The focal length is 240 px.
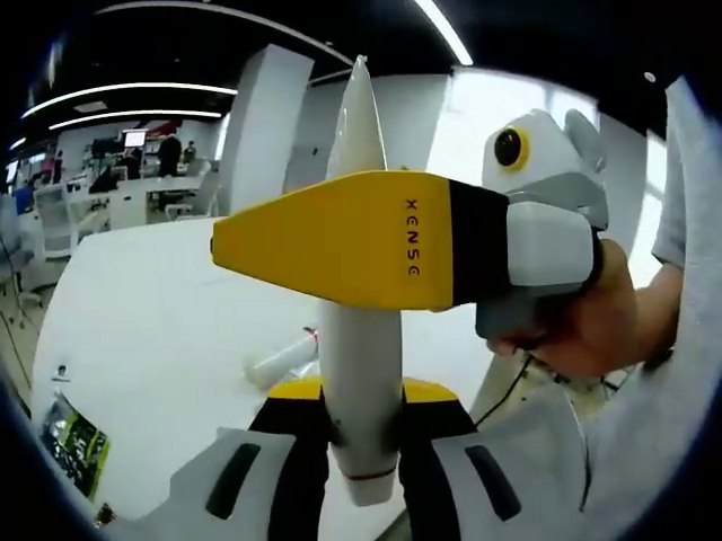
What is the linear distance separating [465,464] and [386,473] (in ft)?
0.19

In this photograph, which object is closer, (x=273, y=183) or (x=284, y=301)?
(x=284, y=301)

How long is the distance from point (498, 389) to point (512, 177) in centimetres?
42.1

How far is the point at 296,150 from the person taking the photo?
134.16 inches

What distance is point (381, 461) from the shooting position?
0.267ft

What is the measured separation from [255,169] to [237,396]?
2.86 m

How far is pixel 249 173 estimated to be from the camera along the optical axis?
2.45 meters

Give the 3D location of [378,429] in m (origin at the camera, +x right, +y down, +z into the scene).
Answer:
(0.005, 0.063, 0.080)

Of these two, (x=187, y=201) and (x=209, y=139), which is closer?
(x=187, y=201)

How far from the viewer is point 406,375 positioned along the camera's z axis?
1.235 feet

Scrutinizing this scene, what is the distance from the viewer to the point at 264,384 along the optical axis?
283 millimetres

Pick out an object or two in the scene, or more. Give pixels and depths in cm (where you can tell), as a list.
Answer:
- white tube (359, 338): 7.7 cm
- small white bottle (282, 358): 30.7 cm
- broad white table (147, 304)

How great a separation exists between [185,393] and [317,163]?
3464 millimetres

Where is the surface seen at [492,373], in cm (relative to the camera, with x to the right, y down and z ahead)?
(26.0, 21.1, 40.7)

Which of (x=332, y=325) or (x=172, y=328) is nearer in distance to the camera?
(x=332, y=325)

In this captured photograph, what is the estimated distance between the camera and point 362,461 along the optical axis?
0.265 feet

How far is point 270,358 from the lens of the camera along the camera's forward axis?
0.30 metres

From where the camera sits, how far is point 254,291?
50.1cm
